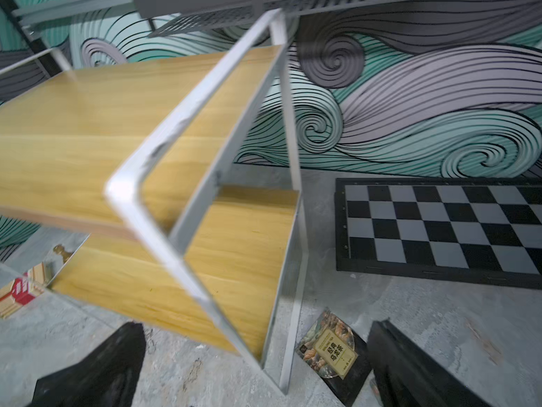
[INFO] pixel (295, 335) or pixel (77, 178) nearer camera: pixel (77, 178)
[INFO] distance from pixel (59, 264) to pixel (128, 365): 58.5 cm
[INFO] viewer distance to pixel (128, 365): 8.7 cm
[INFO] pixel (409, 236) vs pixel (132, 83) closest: pixel (132, 83)
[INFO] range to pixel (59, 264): 49.0 cm
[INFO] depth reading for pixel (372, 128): 54.1 cm
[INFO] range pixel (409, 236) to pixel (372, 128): 24.2 cm
